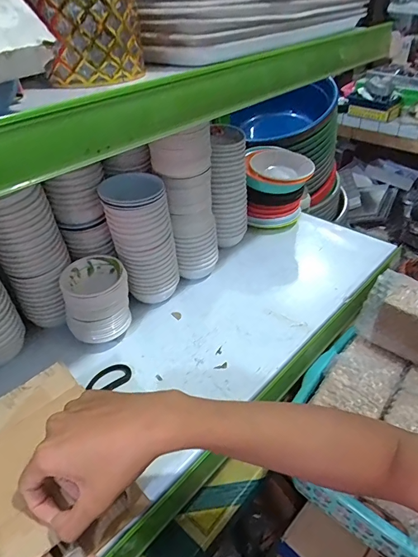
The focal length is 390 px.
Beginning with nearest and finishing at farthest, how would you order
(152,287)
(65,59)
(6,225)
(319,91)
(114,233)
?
(65,59), (6,225), (114,233), (152,287), (319,91)

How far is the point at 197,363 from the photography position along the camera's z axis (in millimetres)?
548

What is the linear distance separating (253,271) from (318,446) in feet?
1.43

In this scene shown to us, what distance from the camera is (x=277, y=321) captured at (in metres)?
0.61

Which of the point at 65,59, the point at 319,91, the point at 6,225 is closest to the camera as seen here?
the point at 65,59

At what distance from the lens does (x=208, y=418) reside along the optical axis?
31.1 cm

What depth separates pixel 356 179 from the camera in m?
2.20

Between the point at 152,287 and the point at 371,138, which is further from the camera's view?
the point at 371,138

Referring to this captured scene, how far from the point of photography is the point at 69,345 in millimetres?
584

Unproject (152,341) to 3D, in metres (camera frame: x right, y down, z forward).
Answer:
(-0.084, 0.094, 0.585)

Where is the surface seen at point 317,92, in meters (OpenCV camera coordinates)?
(0.280, -0.481, 1.007)

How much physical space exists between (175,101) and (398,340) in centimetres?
45.8

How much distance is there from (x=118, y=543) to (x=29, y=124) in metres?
0.38

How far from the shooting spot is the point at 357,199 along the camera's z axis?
2.09 m

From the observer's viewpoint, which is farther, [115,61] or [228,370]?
[228,370]

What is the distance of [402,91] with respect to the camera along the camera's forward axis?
2.04m

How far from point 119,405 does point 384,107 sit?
2.16 metres

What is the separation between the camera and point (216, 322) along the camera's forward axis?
614 mm

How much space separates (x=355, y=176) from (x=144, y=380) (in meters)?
2.05

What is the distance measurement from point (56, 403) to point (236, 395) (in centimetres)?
22.3

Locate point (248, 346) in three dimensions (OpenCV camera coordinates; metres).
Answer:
(0.058, 0.099, 0.571)

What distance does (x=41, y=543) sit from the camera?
0.31m
